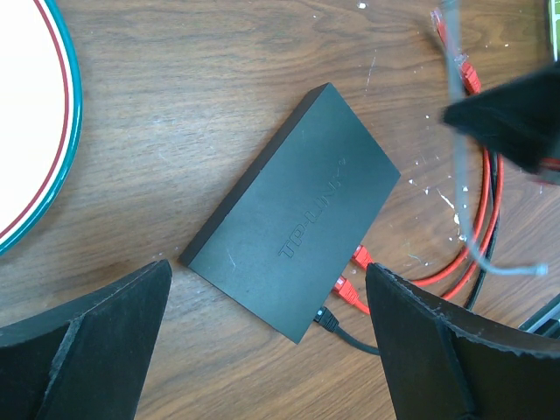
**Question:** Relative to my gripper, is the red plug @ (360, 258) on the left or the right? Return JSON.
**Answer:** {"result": "right"}

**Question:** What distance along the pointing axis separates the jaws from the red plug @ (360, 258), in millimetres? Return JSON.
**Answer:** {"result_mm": 76}

